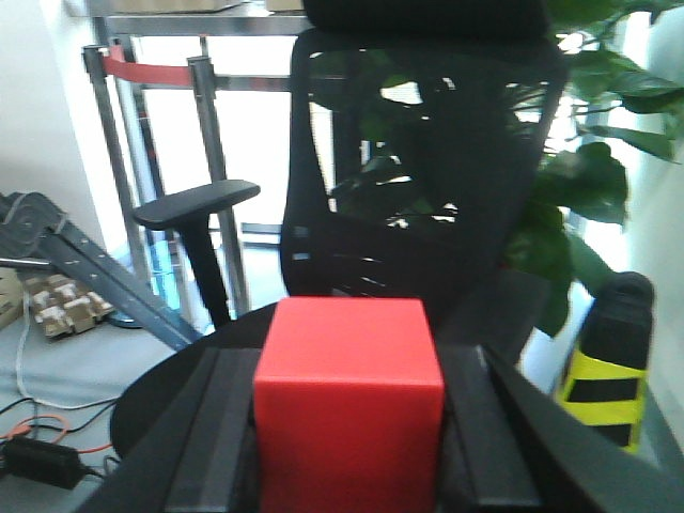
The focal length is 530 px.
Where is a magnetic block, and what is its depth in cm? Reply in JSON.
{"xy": [348, 402], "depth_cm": 8.2}
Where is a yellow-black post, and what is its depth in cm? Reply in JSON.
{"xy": [603, 375], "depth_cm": 84.9}
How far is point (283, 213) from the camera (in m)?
1.010
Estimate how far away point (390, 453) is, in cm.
8.6
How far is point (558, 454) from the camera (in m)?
0.068
